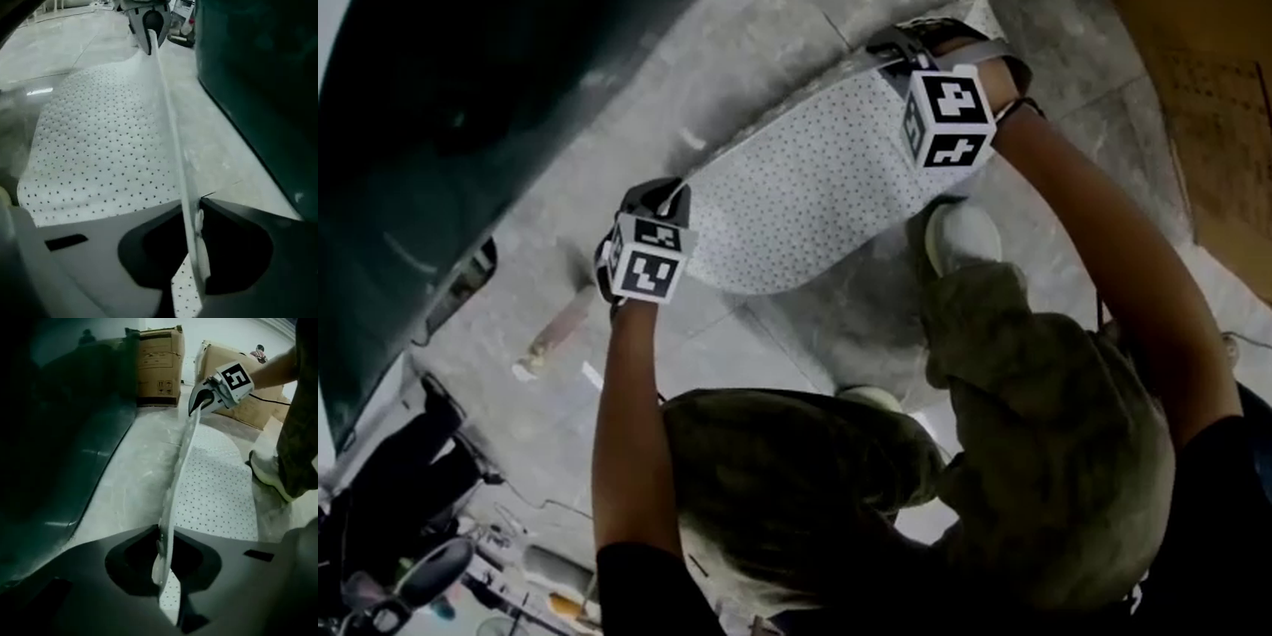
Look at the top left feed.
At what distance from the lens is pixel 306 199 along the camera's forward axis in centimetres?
16.5

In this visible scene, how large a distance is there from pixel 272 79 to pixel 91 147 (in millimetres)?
375

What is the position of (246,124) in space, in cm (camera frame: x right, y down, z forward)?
(22.1, -8.6, 26.6)

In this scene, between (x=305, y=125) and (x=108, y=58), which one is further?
(x=108, y=58)

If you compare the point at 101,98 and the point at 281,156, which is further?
the point at 101,98

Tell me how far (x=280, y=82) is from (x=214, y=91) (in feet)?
0.692

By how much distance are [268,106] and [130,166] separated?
0.302 metres

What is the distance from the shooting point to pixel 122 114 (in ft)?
0.894

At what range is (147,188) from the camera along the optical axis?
211mm

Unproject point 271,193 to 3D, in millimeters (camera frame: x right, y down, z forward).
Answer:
(265, 98, 229)

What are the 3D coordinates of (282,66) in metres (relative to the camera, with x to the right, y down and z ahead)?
(0.213, -0.164, 0.117)

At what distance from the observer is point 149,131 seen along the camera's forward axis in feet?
0.844

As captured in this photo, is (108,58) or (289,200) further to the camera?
(108,58)

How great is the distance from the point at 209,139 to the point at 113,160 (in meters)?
0.212

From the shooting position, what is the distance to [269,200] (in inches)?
8.66

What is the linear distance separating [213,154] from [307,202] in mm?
271

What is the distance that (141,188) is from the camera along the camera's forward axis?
0.211 m

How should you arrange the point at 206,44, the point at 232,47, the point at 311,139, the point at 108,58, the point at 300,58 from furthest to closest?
the point at 108,58 → the point at 206,44 → the point at 232,47 → the point at 311,139 → the point at 300,58

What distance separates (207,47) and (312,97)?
1.054 feet

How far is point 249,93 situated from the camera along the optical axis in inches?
8.55

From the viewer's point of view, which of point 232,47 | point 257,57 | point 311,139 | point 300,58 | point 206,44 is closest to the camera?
point 300,58

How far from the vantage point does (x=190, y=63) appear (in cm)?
47.4

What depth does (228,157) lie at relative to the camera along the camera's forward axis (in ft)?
0.867
